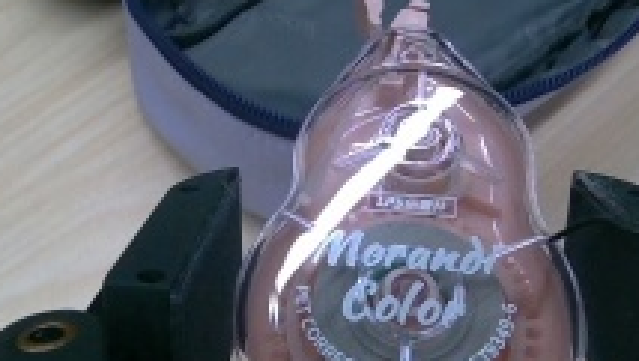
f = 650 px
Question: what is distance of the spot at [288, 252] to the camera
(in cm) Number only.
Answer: 8.2

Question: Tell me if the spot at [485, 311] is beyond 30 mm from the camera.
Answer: yes

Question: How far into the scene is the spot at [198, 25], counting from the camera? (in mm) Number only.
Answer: 230

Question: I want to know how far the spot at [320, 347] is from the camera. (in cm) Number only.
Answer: 7.5

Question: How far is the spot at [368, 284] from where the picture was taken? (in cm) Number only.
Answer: 7.5

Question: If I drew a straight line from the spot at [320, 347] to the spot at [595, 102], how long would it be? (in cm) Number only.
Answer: 17.5

